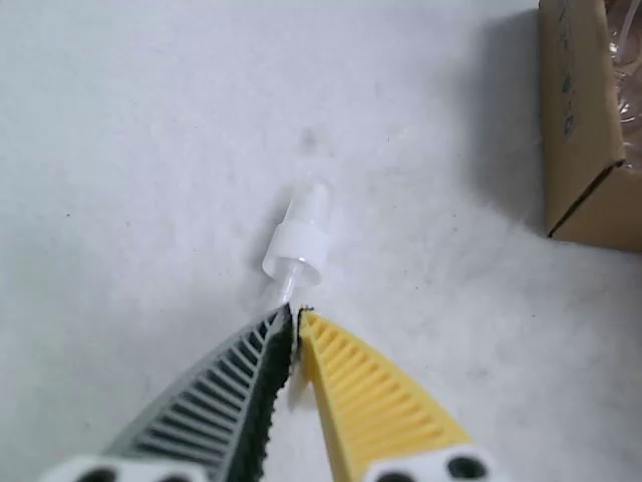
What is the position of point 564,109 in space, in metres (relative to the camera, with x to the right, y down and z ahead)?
(0.099, -0.054, 0.186)

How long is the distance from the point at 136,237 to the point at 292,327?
90 millimetres

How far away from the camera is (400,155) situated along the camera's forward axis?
205mm

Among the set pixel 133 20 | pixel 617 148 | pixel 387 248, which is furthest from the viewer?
pixel 133 20

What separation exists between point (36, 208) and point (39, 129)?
4.6 cm

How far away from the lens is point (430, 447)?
81 millimetres

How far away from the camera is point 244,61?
236 mm

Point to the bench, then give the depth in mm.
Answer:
(131, 121), 219 mm

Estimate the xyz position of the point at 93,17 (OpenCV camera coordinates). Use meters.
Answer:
(-0.129, -0.127, 0.256)

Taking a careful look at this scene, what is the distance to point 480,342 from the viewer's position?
164 millimetres

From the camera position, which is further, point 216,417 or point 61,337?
point 61,337

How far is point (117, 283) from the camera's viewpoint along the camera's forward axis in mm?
179

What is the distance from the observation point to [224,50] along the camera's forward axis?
0.24 metres

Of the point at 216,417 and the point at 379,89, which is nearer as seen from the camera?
the point at 216,417

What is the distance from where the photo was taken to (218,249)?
0.18 m

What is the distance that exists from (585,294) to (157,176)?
0.18m

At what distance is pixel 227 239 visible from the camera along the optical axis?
187mm

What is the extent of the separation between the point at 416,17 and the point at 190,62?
12.5 centimetres
